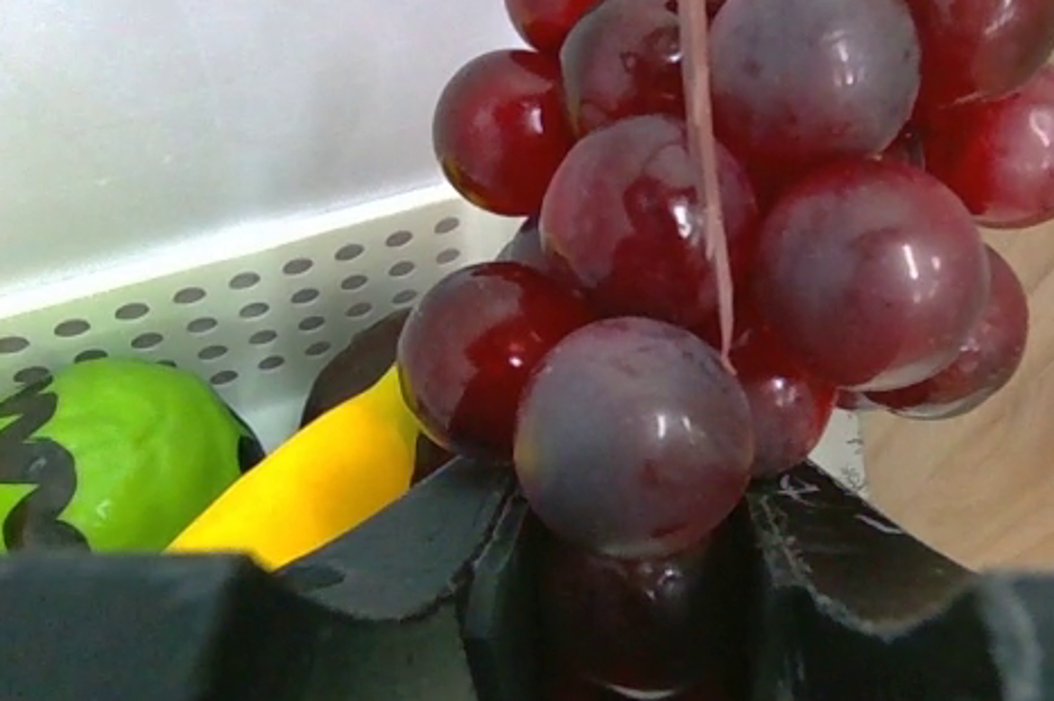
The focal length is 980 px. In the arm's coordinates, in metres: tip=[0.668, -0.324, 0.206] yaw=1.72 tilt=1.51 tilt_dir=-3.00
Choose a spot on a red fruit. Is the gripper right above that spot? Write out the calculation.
Red fruit: pixel (1014, 148)
Going straight down, the gripper lands at: (642, 399)
Error right in the picture ≈ 0.031 m
Error up in the picture ≈ 0.001 m
Picture right, in the arm's axes = (cos(yaw), sin(yaw)) = (cos(1.72), sin(1.72)) = (-0.149, 0.989)
Picture up, in the arm's axes = (-sin(yaw), cos(yaw)) = (-0.989, -0.149)
Move = error right · picture right + error up · picture up = 0.031 · (-0.149, 0.989) + 0.001 · (-0.989, -0.149) = (-0.006, 0.031) m
Target = tip + move = (0.668, -0.324) + (-0.006, 0.031) = (0.662, -0.293) m
Distance to move = √((-0.006)² + 0.031²) = 0.032 m
Lined up (within 0.02 m)? 0.032 ≥ 0.02, so no
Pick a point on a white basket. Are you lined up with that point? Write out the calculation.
White basket: pixel (240, 317)
Going straight down, the gripper lands at: (642, 399)
Error right in the picture ≈ -0.099 m
Error up in the picture ≈ 0.085 m
Picture right, in the arm's axes = (cos(yaw), sin(yaw)) = (cos(1.72), sin(1.72)) = (-0.149, 0.989)
Picture up, in the arm's axes = (-sin(yaw), cos(yaw)) = (-0.989, -0.149)
Move = error right · picture right + error up · picture up = -0.099 · (-0.149, 0.989) + 0.085 · (-0.989, -0.149) = (-0.069, -0.111) m
Target = tip + move = (0.668, -0.324) + (-0.069, -0.111) = (0.599, -0.435) m
Distance to move = √((-0.069)² + (-0.111)²) = 0.131 m
Lined up (within 0.02 m)? 0.131 ≥ 0.02, so no
